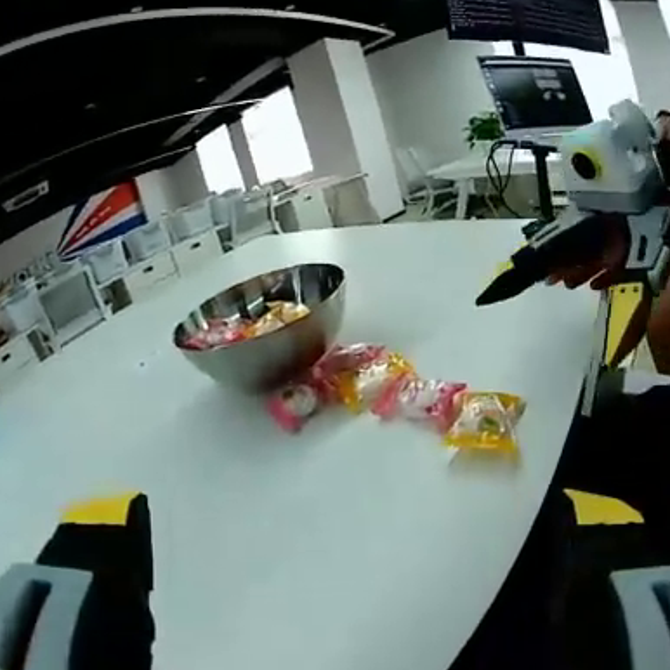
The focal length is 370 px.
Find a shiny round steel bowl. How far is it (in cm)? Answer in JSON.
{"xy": [254, 365], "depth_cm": 32.0}
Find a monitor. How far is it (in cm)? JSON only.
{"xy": [535, 91], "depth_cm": 74.7}
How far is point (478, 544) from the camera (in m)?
0.18
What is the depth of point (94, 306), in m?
1.93
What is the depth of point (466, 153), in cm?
430.0
